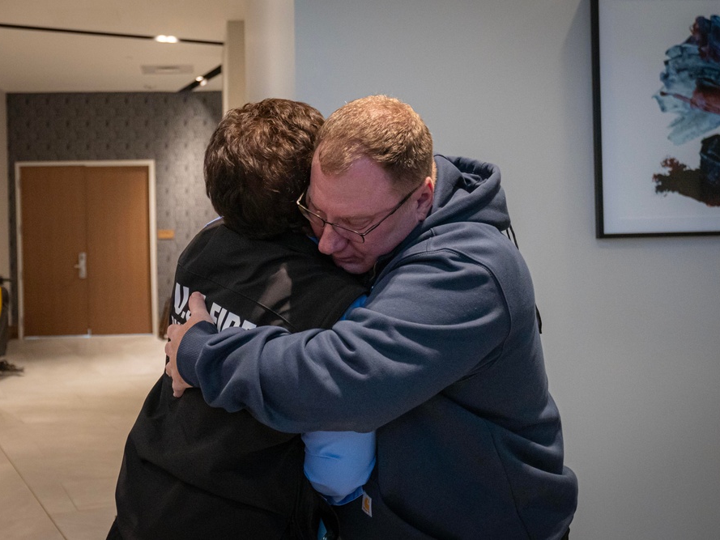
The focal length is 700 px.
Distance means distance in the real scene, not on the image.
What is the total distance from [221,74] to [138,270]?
3072mm

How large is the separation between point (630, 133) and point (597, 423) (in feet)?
2.94

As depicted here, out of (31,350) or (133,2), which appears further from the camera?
(31,350)

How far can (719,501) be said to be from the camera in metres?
2.21

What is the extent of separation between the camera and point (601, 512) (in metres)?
2.19

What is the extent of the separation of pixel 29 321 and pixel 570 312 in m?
9.25

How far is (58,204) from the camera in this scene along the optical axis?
977 centimetres

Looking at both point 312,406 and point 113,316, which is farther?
point 113,316

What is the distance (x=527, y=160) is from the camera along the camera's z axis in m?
2.10

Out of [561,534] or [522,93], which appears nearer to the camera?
[561,534]

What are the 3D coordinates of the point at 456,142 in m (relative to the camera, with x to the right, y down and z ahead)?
(0.29, -0.38, 2.08)

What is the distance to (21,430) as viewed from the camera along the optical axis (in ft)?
16.0

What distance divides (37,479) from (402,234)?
349 cm

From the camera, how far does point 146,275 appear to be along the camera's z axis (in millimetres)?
9947

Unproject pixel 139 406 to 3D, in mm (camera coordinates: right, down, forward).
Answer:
(-1776, 1097, 5684)

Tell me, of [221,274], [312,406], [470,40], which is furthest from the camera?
[470,40]

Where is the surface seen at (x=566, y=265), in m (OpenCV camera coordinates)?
(0.63, -0.01, 2.13)

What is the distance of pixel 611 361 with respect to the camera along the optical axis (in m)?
2.16

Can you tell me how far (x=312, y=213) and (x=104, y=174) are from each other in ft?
30.7

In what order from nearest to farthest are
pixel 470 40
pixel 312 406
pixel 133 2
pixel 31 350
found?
pixel 312 406 → pixel 470 40 → pixel 133 2 → pixel 31 350

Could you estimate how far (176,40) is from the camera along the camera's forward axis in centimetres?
719

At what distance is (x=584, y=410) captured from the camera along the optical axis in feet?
7.11

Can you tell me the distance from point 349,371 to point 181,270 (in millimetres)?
449
